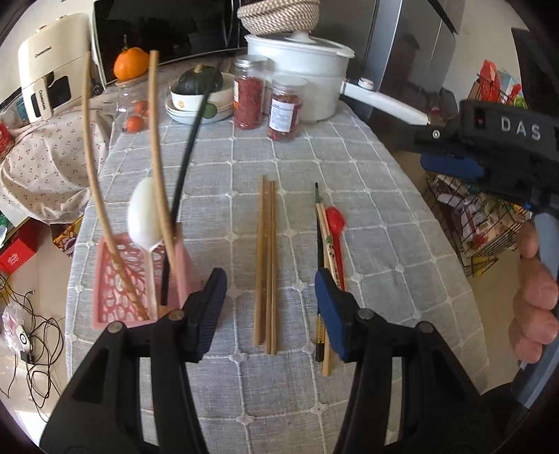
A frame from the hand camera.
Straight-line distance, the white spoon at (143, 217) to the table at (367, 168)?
About 36.3cm.
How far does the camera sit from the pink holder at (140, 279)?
About 18.7cm.
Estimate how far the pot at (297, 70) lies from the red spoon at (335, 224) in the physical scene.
About 28.0cm.
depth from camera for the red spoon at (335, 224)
About 27.3cm.
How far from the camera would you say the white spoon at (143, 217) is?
About 13.0cm.
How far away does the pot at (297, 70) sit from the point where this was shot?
About 31.7cm.
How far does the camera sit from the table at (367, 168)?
About 35.9cm.
